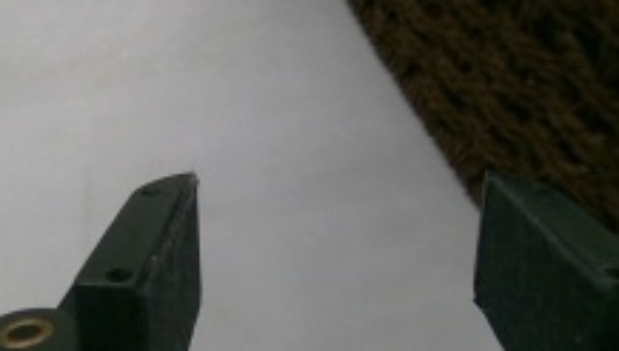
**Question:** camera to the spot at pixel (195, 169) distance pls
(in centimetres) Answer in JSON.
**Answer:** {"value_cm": 22.0}

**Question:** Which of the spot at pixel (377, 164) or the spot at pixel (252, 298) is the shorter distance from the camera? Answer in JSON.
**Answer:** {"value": "spot at pixel (252, 298)"}

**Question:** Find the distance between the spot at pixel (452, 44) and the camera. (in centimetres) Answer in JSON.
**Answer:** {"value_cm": 20.5}

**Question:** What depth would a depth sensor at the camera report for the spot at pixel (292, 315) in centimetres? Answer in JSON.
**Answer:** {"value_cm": 18.5}

